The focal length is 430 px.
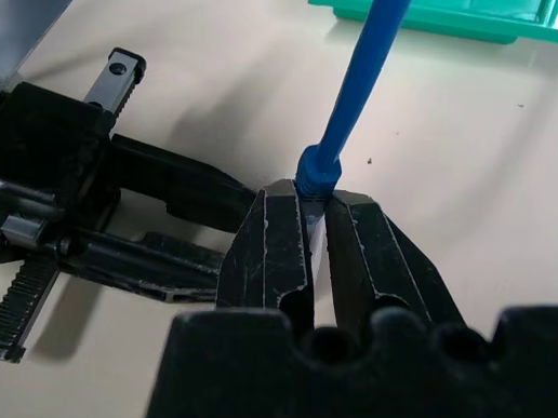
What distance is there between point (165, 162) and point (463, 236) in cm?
12.0

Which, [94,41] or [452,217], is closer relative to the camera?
[452,217]

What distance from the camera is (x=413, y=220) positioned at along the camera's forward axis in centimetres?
17.5

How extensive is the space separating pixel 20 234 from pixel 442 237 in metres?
0.149

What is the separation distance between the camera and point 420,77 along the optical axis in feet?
0.701

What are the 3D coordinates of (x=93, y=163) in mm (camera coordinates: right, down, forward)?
(-58, -14, 134)

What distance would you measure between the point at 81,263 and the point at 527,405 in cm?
12.6

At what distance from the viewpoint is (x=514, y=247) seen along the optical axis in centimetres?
17.0

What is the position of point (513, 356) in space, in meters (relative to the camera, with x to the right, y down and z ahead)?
(0.031, 0.019, 0.057)

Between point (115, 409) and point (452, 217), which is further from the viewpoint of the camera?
point (452, 217)

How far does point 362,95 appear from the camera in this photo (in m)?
0.081

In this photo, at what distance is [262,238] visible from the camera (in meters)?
0.079

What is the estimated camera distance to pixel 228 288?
0.070 m

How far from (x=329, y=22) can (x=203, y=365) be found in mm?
215

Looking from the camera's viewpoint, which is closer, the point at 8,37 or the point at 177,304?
the point at 8,37

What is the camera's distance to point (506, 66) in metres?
0.217

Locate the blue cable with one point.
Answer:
(367, 72)

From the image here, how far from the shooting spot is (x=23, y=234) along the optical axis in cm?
12.4
